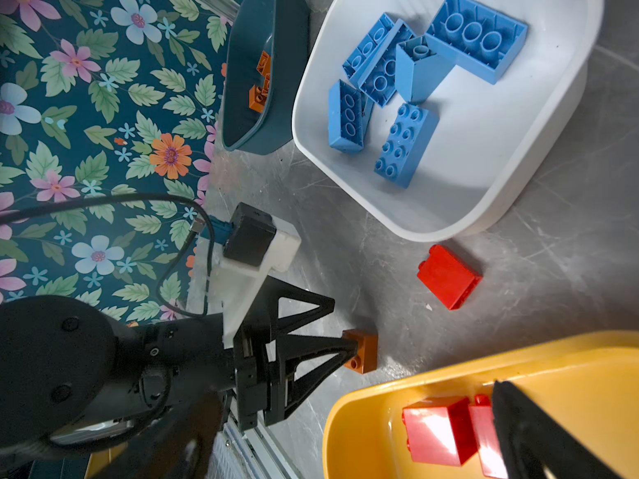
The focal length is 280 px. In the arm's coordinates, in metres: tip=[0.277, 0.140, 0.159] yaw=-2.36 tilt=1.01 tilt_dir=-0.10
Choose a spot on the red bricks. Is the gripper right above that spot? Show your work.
Red bricks: pixel (438, 431)
Where the gripper would land: (457, 363)
Gap right in the image ≈ -0.032 m
Gap up in the image ≈ -0.047 m
Image right, in the arm's axes = (cos(yaw), sin(yaw)) = (cos(-2.36), sin(-2.36)) = (-0.710, -0.704)
Image up, in the arm's axes = (-sin(yaw), cos(yaw)) = (0.704, -0.710)
Move = gap right · image right + gap up · image up = -0.032 · (-0.710, -0.704) + (-0.047) · (0.704, -0.710) = (-0.010, 0.056) m
New position = tip + move = (0.277, 0.140) + (-0.010, 0.056) = (0.267, 0.196) m
Length of the move = √((-0.010)² + 0.056²) = 0.057 m
Lined up (within 0.02 m)? 0.057 ≥ 0.02, so no
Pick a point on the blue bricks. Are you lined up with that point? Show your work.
Blue bricks: pixel (406, 140)
Where the gripper would land: (457, 363)
Gap right in the image ≈ -0.044 m
Gap up in the image ≈ 0.163 m
Image right, in the arm's axes = (cos(yaw), sin(yaw)) = (cos(-2.36), sin(-2.36)) = (-0.710, -0.704)
Image up, in the arm's axes = (-sin(yaw), cos(yaw)) = (0.704, -0.710)
Move = gap right · image right + gap up · image up = -0.044 · (-0.710, -0.704) + 0.163 · (0.704, -0.710) = (0.146, -0.085) m
New position = tip + move = (0.277, 0.140) + (0.146, -0.085) = (0.423, 0.055) m
Length of the move = √(0.146² + (-0.085)²) = 0.169 m
Lined up (within 0.02 m)? 0.169 ≥ 0.02, so no
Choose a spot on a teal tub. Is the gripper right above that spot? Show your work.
Teal tub: pixel (277, 86)
Where the gripper would land: (457, 363)
Gap right in the image ≈ -0.207 m
Gap up in the image ≈ 0.294 m
Image right, in the arm's axes = (cos(yaw), sin(yaw)) = (cos(-2.36), sin(-2.36)) = (-0.710, -0.704)
Image up, in the arm's axes = (-sin(yaw), cos(yaw)) = (0.704, -0.710)
Move = gap right · image right + gap up · image up = -0.207 · (-0.710, -0.704) + 0.294 · (0.704, -0.710) = (0.354, -0.063) m
New position = tip + move = (0.277, 0.140) + (0.354, -0.063) = (0.631, 0.077) m
Length of the move = √(0.354² + (-0.063)²) = 0.360 m
Lined up (within 0.02 m)? 0.360 ≥ 0.02, so no
